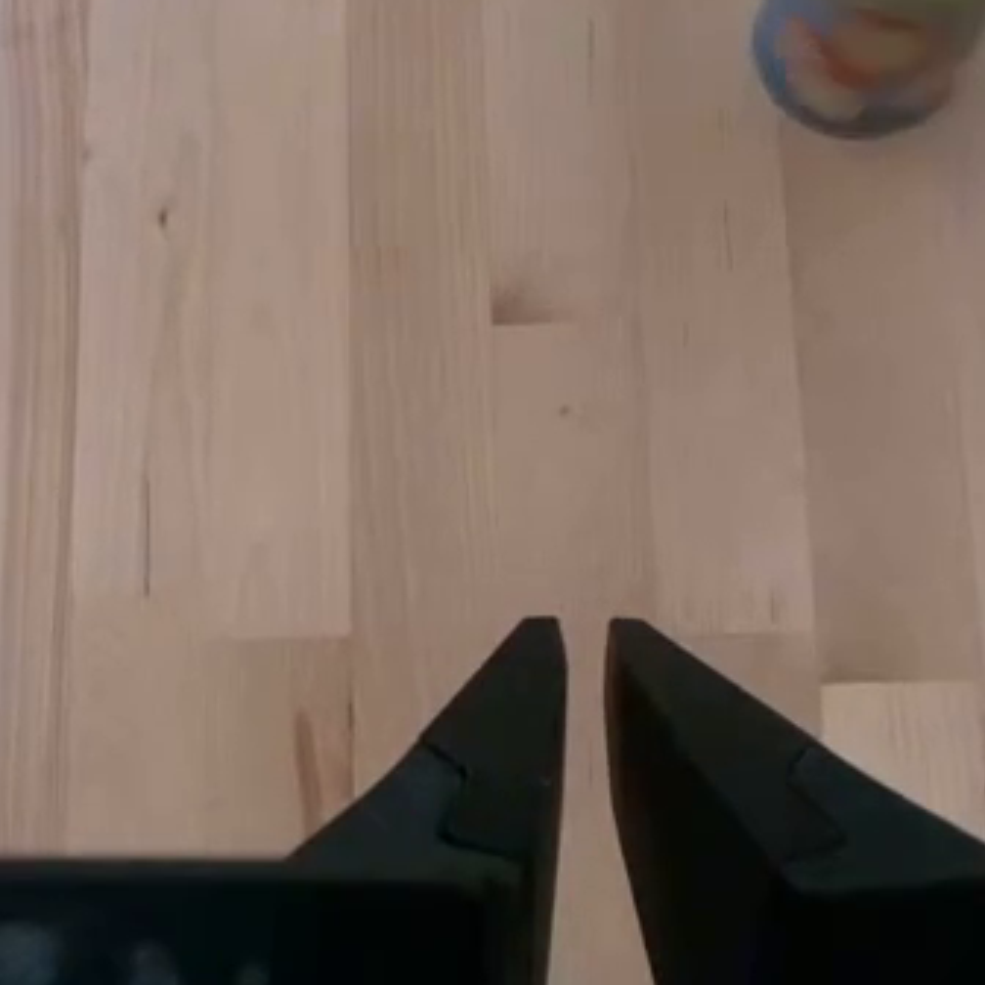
Forward gap along the approach axis between gripper tips and the can at (866, 33)?
1. 0.180 meters
2. 0.363 meters
3. 0.732 meters

1. 0.180 meters

Determine if the can at (866, 33) is positioned left of the end effector.
1. No
2. Yes

1. No

